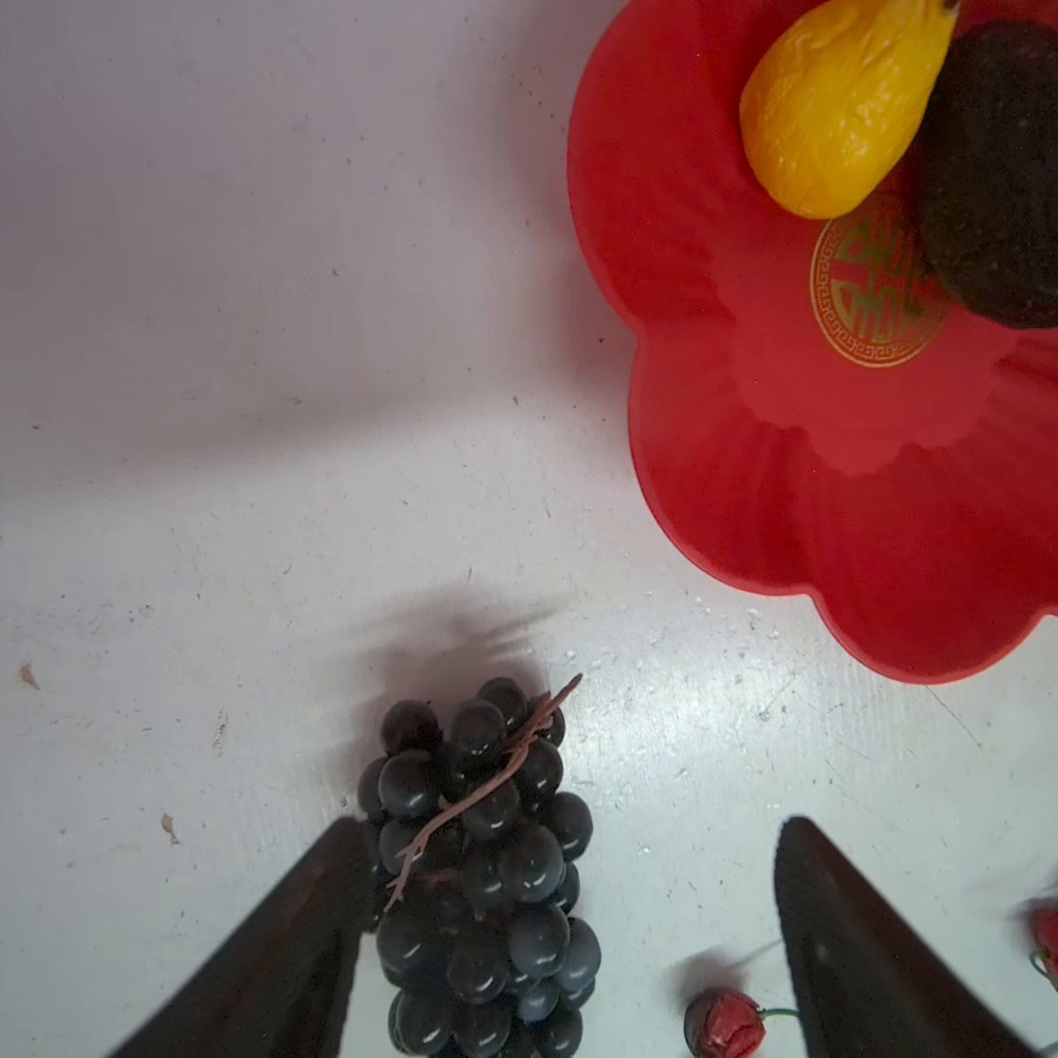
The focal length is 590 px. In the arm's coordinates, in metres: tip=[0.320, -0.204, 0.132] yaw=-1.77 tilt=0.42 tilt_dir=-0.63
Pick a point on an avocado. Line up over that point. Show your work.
Avocado: pixel (1033, 163)
Spot straight below the gripper: (499, 643)
Gap right in the image ≈ 0.155 m
Gap up in the image ≈ 0.143 m
Image right, in the arm's axes = (cos(yaw), sin(yaw)) = (cos(-1.77), sin(-1.77)) = (-0.198, -0.980)
Image up, in the arm's axes = (-sin(yaw), cos(yaw)) = (0.980, -0.198)
Move = gap right × image right + gap up × image up = 0.155 × (-0.198, -0.980) + 0.143 × (0.980, -0.198) = (0.109, -0.180) m
New position = tip + move = (0.320, -0.204) + (0.109, -0.180) = (0.429, -0.384) m
Length of the move = √(0.109² + (-0.180)²) = 0.210 m
Already lined up (within 0.02 m)? 0.210 ≥ 0.02, so no
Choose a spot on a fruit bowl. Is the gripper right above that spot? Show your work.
Fruit bowl: pixel (933, 468)
Spot straight below the gripper: (499, 643)
Gap right in the image ≈ 0.169 m
Gap up in the image ≈ 0.059 m
Image right, in the arm's axes = (cos(yaw), sin(yaw)) = (cos(-1.77), sin(-1.77)) = (-0.198, -0.980)
Image up, in the arm's axes = (-sin(yaw), cos(yaw)) = (0.980, -0.198)
Move = gap right × image right + gap up × image up = 0.169 × (-0.198, -0.980) + 0.059 × (0.980, -0.198) = (0.024, -0.177) m
New position = tip + move = (0.320, -0.204) + (0.024, -0.177) = (0.344, -0.381) m
Length of the move = √(0.024² + (-0.177)²) = 0.179 m
Lined up (within 0.02 m)? 0.179 ≥ 0.02, so no
